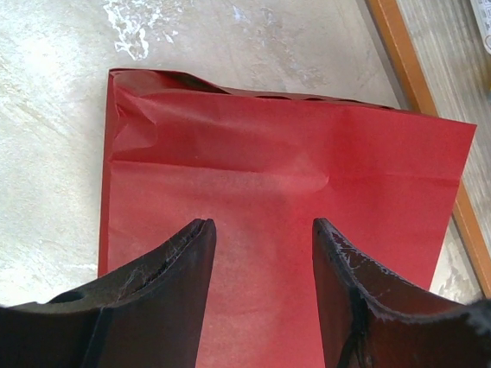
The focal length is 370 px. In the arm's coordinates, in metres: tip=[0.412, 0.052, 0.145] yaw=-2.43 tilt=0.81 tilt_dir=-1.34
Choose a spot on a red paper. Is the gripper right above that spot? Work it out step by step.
Red paper: at (258, 162)
Where the gripper would land: (210, 188)
Gap right in the picture ≈ 0.027 m
Gap up in the picture ≈ 0.015 m
Picture right, in the arm's axes = (cos(yaw), sin(yaw)) = (cos(-2.43), sin(-2.43)) = (-0.757, -0.653)
Picture up, in the arm's axes = (-sin(yaw), cos(yaw)) = (0.653, -0.757)
Move = gap right × picture right + gap up × picture up = 0.027 × (-0.757, -0.653) + 0.015 × (0.653, -0.757) = (-0.011, -0.029) m
New position = tip + move = (0.412, 0.052) + (-0.011, -0.029) = (0.401, 0.023) m
Distance to move = √((-0.011)² + (-0.029)²) = 0.031 m
Lined up (within 0.02 m)? 0.031 ≥ 0.02, so no
